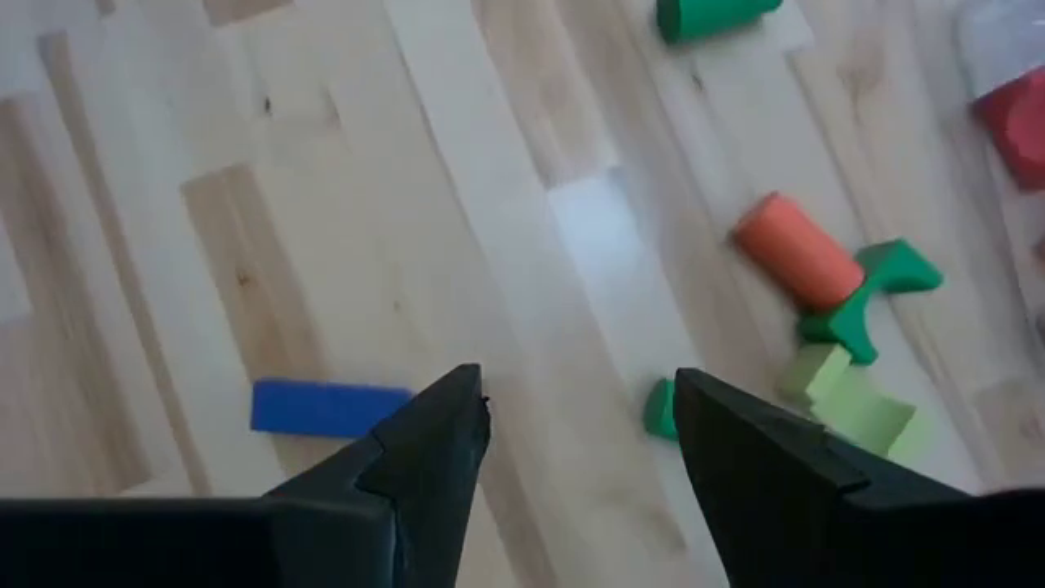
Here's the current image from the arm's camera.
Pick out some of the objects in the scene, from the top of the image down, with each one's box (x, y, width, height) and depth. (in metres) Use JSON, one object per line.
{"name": "orange cylinder block", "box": [733, 193, 131, 119], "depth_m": 0.258}
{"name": "small green block", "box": [798, 240, 146, 126], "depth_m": 0.257}
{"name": "light green block", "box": [777, 343, 75, 62], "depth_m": 0.253}
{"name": "light green block", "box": [810, 368, 106, 89], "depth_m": 0.256}
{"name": "blue rectangular block", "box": [251, 379, 160, 59], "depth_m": 0.254}

